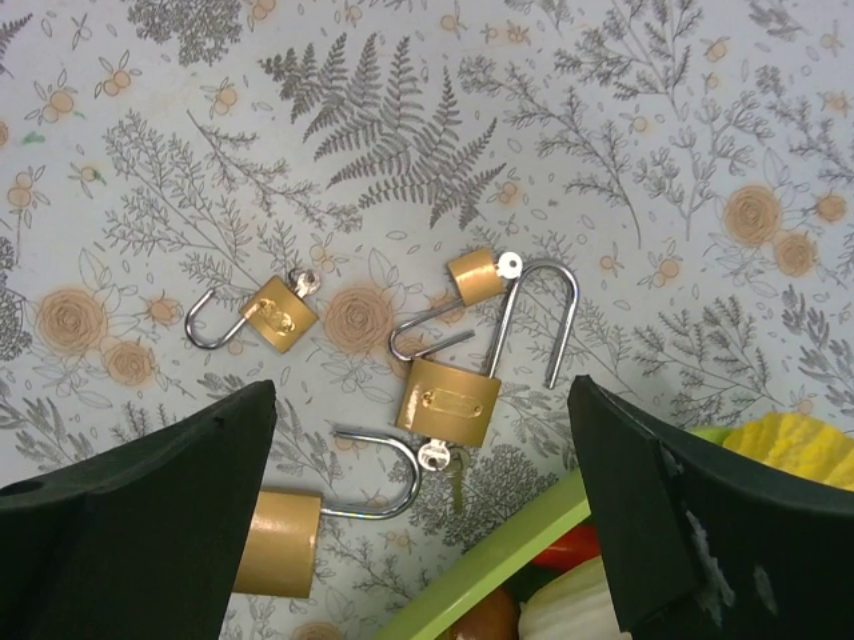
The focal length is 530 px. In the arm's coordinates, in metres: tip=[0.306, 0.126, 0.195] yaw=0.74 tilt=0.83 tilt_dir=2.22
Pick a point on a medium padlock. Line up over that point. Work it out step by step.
Medium padlock: pixel (451, 396)
Where the gripper would land: (400, 342)
Gap right in the image ≈ 0.030 m
Gap up in the image ≈ -0.031 m
Image right, in the arm's axes = (cos(yaw), sin(yaw)) = (cos(0.74), sin(0.74)) = (0.738, 0.674)
Image up, in the arm's axes = (-sin(yaw), cos(yaw)) = (-0.674, 0.738)
Move = gap right * image right + gap up * image up = 0.030 * (0.738, 0.674) + (-0.031) * (-0.674, 0.738) = (0.043, -0.003) m
Goal = tip + move = (0.306, 0.126) + (0.043, -0.003) = (0.349, 0.123) m
Distance to move = sqrt(0.043^2 + (-0.003)^2) = 0.043 m
Lined up already (within 0.02 m)? 0.043 >= 0.02, so no
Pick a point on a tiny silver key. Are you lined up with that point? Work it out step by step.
Tiny silver key: pixel (435, 455)
Where the gripper would land: (400, 342)
Gap right in the image ≈ 0.022 m
Gap up in the image ≈ -0.071 m
Image right, in the arm's axes = (cos(yaw), sin(yaw)) = (cos(0.74), sin(0.74)) = (0.738, 0.674)
Image up, in the arm's axes = (-sin(yaw), cos(yaw)) = (-0.674, 0.738)
Move = gap right * image right + gap up * image up = 0.022 * (0.738, 0.674) + (-0.071) * (-0.674, 0.738) = (0.064, -0.038) m
Goal = tip + move = (0.306, 0.126) + (0.064, -0.038) = (0.370, 0.088) m
Distance to move = sqrt(0.064^2 + (-0.038)^2) = 0.074 m
Lined up (within 0.02 m)? 0.074 >= 0.02, so no
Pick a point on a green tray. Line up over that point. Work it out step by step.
Green tray: pixel (506, 567)
Where the gripper would land: (400, 342)
Gap right in the image ≈ 0.049 m
Gap up in the image ≈ -0.107 m
Image right, in the arm's axes = (cos(yaw), sin(yaw)) = (cos(0.74), sin(0.74)) = (0.738, 0.674)
Image up, in the arm's axes = (-sin(yaw), cos(yaw)) = (-0.674, 0.738)
Move = gap right * image right + gap up * image up = 0.049 * (0.738, 0.674) + (-0.107) * (-0.674, 0.738) = (0.108, -0.046) m
Goal = tip + move = (0.306, 0.126) + (0.108, -0.046) = (0.414, 0.080) m
Distance to move = sqrt(0.108^2 + (-0.046)^2) = 0.117 m
Lined up already (within 0.02 m)? 0.117 >= 0.02, so no
